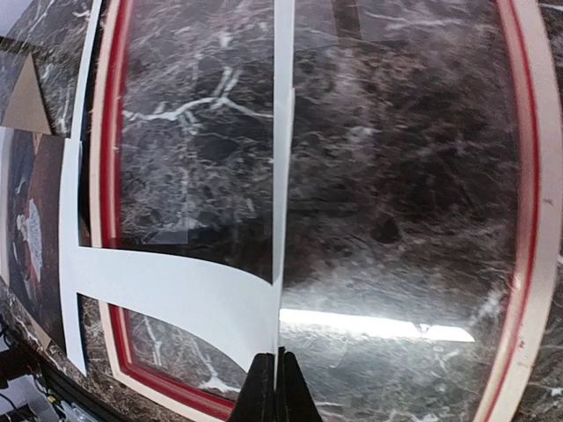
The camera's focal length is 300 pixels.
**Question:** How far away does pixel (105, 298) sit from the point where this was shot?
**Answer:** 0.265 m

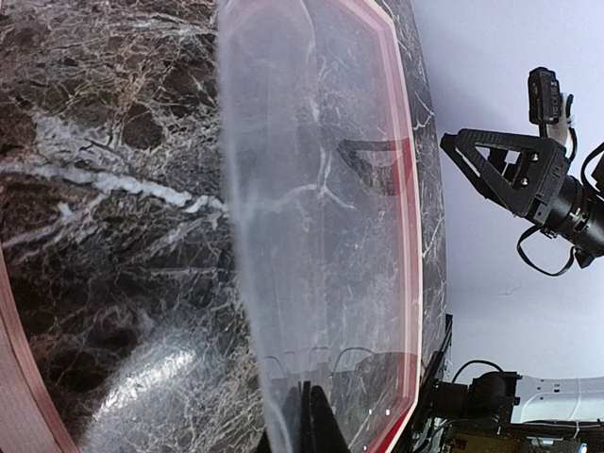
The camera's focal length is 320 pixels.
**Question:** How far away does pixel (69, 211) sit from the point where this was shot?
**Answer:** 0.081 m

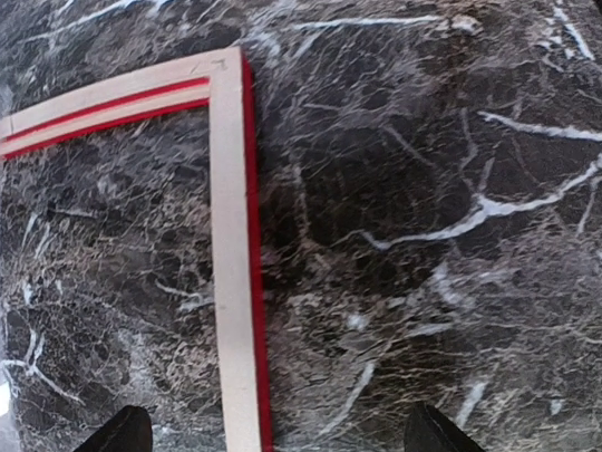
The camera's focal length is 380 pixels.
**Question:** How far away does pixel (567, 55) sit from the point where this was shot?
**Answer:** 0.167 m

